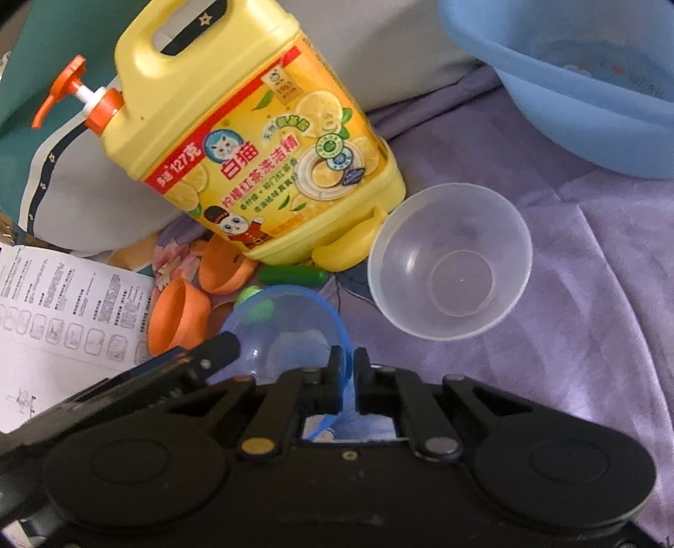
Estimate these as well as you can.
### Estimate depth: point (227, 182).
7.4 inches.

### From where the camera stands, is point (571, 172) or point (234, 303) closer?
Point (571, 172).

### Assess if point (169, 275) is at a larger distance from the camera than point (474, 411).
Yes.

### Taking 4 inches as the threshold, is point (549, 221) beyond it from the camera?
Yes.

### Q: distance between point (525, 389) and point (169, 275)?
17.0 inches.

